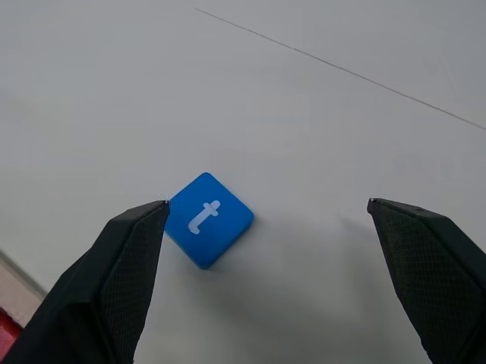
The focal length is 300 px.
To grasp the blue tile, the gripper must open about three centimetres.
Seen from the camera, the blue tile lies at a depth of thirteen centimetres.
